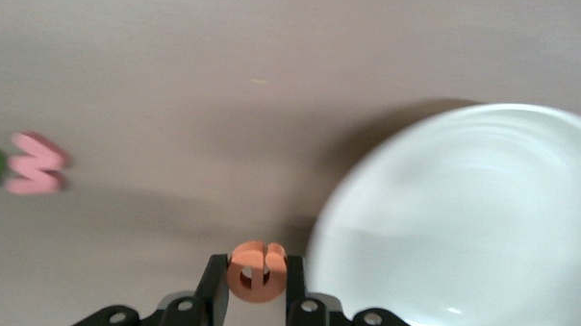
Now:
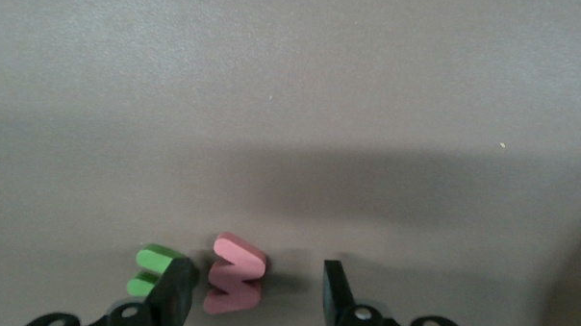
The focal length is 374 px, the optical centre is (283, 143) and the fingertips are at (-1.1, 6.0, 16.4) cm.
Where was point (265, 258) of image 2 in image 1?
[67, 155]
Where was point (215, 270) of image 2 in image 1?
[19, 160]
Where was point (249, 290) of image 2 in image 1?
[49, 178]
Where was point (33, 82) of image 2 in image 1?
out of view
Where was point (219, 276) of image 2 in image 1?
[23, 165]
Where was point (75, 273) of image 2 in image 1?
out of view
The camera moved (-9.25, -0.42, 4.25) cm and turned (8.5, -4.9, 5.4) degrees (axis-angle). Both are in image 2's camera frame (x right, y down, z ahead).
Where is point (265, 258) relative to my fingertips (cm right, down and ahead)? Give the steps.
Same point in image 1: (67, 155)
Lens distortion: small
Without the rotation = (67, 155) rotated by (-8.5, 4.9, -5.4) degrees = (109, 228)
Shift in x = 109 - 265 = -156 px
Pixels from centre = 109 - 283 = -174 px
Depth = (focal length · move right - pixels from centre · move ahead) / shift = (374 · (-9.25) - (-174) · 4.25) / (-156) = (-3459.5 - (-739.5)) / (-156) = -2720 / (-156) = 17.4 cm
Right of the camera = (x - centre x) · depth / focal length = (265 - 283) · 17.4 / 374 = -0.8 cm
Down from the camera = (y - centre y) · depth / focal length = (258 - 143) · 17.4 / 374 = 5.4 cm
From the fingertips = (right, down, depth) - fingertips = (-0.8, 5.4, 17.4) - (-1.1, 6.0, 16.4) = (0.3, -0.6, 1.0) cm
Is that point where the fingertips would close? maybe
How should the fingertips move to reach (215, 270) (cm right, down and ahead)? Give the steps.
Same point in image 1: (19, 160)
Lens distortion: small
Without the rotation = (19, 160) rotated by (-8.5, 4.9, -5.4) degrees = (64, 237)
Shift in x = 64 - 215 = -151 px
Pixels from centre = 64 - 283 = -219 px
Depth = (focal length · move right - pixels from centre · move ahead) / shift = (374 · (-9.25) - (-219) · 4.25) / (-151) = (-3459.5 - (-930.75)) / (-151) = -2528.75 / (-151) = 16.7 cm
Right of the camera = (x - centre x) · depth / focal length = (215 - 283) · 16.7 / 374 = -3.0 cm
Down from the camera = (y - centre y) · depth / focal length = (270 - 143) · 16.7 / 374 = 5.7 cm
From the fingertips = (right, down, depth) - fingertips = (-3.0, 5.7, 16.7) - (-1.1, 6.0, 16.4) = (-1.9, -0.3, 0.3) cm
Is that point where the fingertips would close? yes
